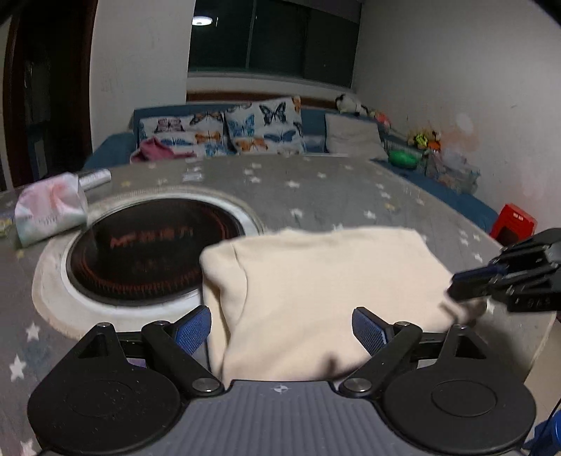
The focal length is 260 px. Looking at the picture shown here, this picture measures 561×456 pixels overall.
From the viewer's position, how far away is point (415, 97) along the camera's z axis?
80.12 inches

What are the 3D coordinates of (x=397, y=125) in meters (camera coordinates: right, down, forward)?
(1.221, -1.276, 2.343)

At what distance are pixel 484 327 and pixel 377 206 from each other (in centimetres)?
28.7

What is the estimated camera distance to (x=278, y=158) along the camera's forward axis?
0.615 meters

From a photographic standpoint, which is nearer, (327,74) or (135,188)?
(135,188)

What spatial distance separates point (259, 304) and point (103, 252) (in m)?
0.210

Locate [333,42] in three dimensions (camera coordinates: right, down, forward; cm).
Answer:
(63.1, -247.8, 238.8)

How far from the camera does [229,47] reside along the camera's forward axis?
205.3 centimetres

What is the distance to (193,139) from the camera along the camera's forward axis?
155.7 centimetres

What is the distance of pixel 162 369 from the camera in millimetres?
69

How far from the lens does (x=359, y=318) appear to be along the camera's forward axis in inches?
4.89

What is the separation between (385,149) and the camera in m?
2.289

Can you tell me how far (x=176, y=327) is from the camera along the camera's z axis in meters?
0.101

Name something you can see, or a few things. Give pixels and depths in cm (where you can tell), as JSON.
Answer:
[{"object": "plastic bag", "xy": [48, 210]}, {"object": "round black hotplate", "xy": [154, 255], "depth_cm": 26.7}, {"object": "cream garment", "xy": [325, 294], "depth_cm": 21.8}, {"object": "silver tube", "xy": [94, 177], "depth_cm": 40.0}, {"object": "red box", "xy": [513, 220]}]

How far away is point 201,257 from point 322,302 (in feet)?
0.375

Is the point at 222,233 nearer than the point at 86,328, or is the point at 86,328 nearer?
the point at 86,328

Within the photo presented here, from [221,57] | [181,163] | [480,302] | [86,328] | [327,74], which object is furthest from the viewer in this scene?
[327,74]

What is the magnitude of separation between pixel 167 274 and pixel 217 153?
1.483m
